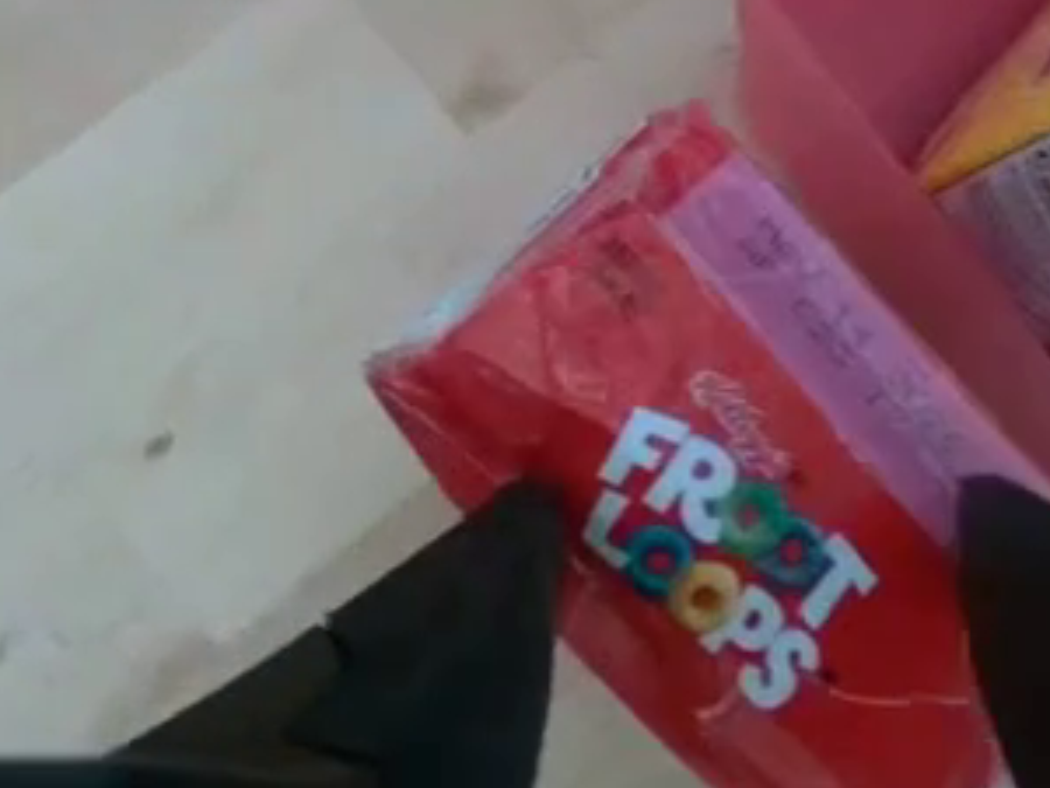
**Question:** How far into the scene is the red cereal box, counting from the camera (millimeters)? Answer in a sentence.
**Answer:** It's about 99 mm away.

**Question:** Could you tell me how long the red cereal box is in the real world (millimeters)? Answer in a sentence.
**Answer:** I'd put the red cereal box at 63 mm.

**Question:** Edge to edge, how wide is the red cereal box (millimeters)? Answer in a sentence.
**Answer:** I'd put it at 41 mm.

